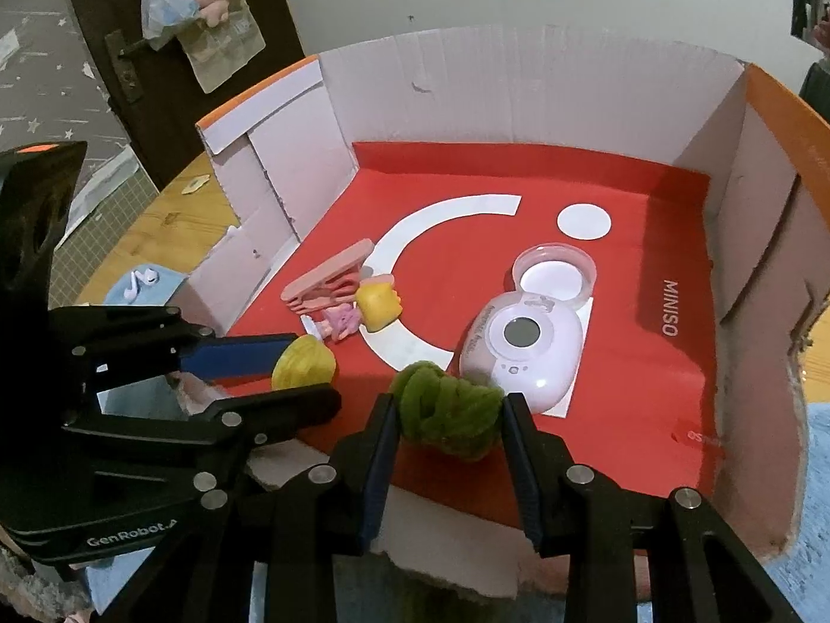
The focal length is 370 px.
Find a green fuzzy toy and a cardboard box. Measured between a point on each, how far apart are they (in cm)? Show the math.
Green fuzzy toy: pixel (445, 413), depth: about 11.3 cm
Cardboard box: pixel (663, 115), depth: about 15.9 cm
Difference in the image plane: about 18.7 cm
Depth difference = 15.9 - 11.3 = 4.6 cm
Distance = sqrt(difference in the image plane^2 + depth difference^2) = sqrt(18.7^2 + 4.6^2) = 19.3 cm
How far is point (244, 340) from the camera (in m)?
0.14
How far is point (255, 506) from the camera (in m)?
0.07
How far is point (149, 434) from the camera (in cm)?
7.8
